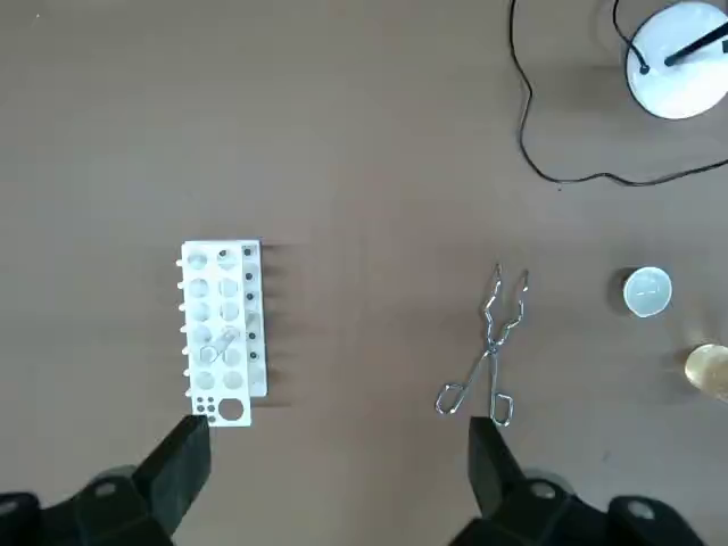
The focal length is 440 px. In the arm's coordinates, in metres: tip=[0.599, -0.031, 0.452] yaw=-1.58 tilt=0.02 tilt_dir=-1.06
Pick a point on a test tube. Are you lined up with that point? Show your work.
Test tube: at (211, 352)
Going straight down, the gripper lands at: (358, 278)
Error right in the image ≈ -0.173 m
Error up in the image ≈ -0.075 m
Image right, in the arm's axes = (cos(yaw), sin(yaw)) = (cos(-1.58), sin(-1.58)) = (-0.009, -1.000)
Image up, in the arm's axes = (-sin(yaw), cos(yaw)) = (1.000, -0.009)
Move = error right * image right + error up * image up = -0.173 * (-0.009, -1.000) + (-0.075) * (1.000, -0.009) = (-0.073, 0.174) m
Target = tip + move = (0.599, -0.031) + (-0.073, 0.174) = (0.526, 0.143) m
Distance to move = sqrt((-0.073)^2 + 0.174^2) = 0.189 m
Lined up (within 0.02 m)? 0.189 >= 0.02, so no
